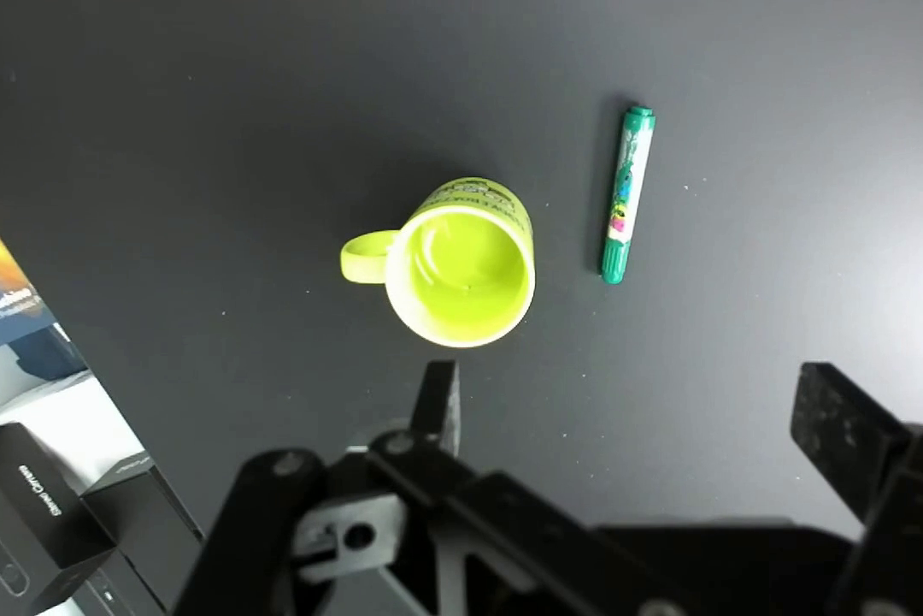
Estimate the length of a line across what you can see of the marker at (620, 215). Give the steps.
True span ≈ 11.9 cm
Edge pixels: (607, 282), (642, 107)
Span in pixels = √((642 - 607)² + (282 - 107)²) = 178 px
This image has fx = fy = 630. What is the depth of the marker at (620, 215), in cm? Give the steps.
Depth = focal length · true span / span in pixels = 630 · 11.9 / 178 = 42.1 cm
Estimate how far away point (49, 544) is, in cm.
67.8
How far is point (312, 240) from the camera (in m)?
0.45
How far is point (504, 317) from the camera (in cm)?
37.5
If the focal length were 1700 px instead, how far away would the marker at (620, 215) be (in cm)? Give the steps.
Depth = focal length · true span / span in pixels = 1700 · 11.9 / 178 = 113.7 cm
